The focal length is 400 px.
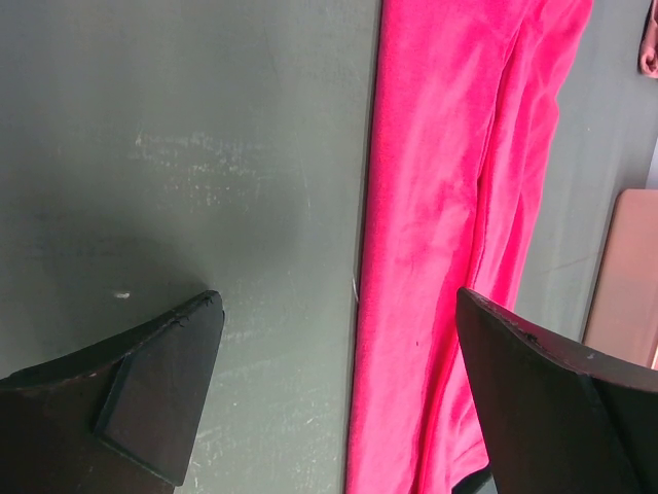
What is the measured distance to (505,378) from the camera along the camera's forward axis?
104mm

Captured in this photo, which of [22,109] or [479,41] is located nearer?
[22,109]

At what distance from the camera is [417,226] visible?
226 mm

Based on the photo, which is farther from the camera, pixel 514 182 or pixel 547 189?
pixel 547 189

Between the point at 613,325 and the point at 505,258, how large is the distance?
36.4 cm

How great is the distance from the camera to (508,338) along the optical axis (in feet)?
0.330

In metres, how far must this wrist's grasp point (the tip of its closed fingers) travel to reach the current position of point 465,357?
0.049

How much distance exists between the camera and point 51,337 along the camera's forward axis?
11.8cm

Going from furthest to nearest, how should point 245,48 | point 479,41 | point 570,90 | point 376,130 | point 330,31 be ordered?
point 570,90, point 479,41, point 376,130, point 330,31, point 245,48

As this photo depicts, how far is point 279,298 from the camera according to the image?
0.574ft

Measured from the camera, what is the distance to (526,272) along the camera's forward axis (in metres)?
0.372

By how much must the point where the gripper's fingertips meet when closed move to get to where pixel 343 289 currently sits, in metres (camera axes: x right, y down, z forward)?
(0.004, 0.002, 0.053)

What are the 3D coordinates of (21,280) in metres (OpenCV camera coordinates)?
(-0.087, 0.009, 0.110)

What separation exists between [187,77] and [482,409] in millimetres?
139

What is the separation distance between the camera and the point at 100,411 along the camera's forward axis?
0.075 metres

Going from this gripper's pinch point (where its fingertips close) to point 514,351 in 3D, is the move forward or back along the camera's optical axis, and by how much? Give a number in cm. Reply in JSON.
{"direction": "back", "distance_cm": 5.2}

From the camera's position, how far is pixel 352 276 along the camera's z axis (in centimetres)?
20.4

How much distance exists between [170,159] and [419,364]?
19.7 centimetres

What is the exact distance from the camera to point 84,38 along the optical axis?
10.8 cm

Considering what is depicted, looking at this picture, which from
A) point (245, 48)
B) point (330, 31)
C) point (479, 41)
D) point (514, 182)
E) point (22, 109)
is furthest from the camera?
point (514, 182)

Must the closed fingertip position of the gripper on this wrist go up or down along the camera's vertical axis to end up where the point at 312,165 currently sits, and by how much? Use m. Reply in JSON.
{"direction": "up", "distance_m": 0.054}

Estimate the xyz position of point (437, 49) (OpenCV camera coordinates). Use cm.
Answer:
(5.2, -9.9, 20.0)

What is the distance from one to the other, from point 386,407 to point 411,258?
9.1 cm

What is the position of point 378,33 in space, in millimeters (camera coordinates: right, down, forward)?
(20, -97, 181)

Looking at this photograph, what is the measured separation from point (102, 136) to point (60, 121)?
0.035 ft

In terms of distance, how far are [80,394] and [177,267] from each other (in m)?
0.075

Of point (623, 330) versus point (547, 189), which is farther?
point (623, 330)
